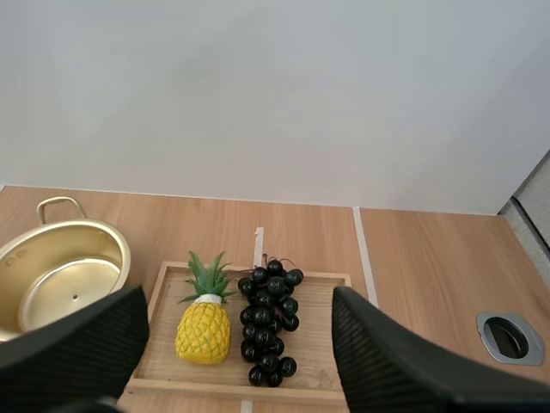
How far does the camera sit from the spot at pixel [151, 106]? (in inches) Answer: Its depth is about 17.6 in.
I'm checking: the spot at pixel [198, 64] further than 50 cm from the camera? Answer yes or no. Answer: No.
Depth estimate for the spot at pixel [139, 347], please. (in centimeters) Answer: Somewhere near 11.0 cm.
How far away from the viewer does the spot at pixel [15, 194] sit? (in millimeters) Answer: Close to 554 mm.
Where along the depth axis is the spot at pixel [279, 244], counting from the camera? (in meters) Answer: I'd say 0.520 m.
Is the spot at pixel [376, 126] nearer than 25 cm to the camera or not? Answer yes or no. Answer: No.
